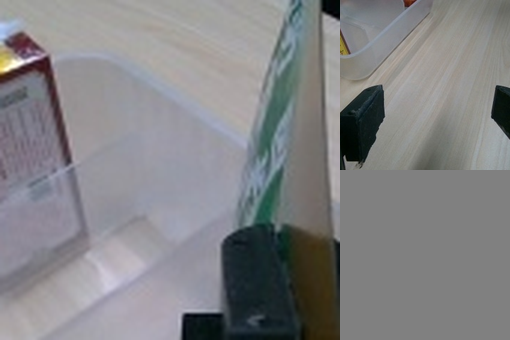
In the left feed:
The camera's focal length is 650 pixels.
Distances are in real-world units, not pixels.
> What's the distance between pixel (x=85, y=254) and pixel (x=51, y=225)?
3.3 cm
> Estimate the distance that separates pixel (x=165, y=162) and pixel (x=129, y=46).
Roughly 18.9 cm in a straight line.
> Is pixel (x=165, y=162) less than 20 cm out from the lens? Write 1 for yes and 0 for no.
0
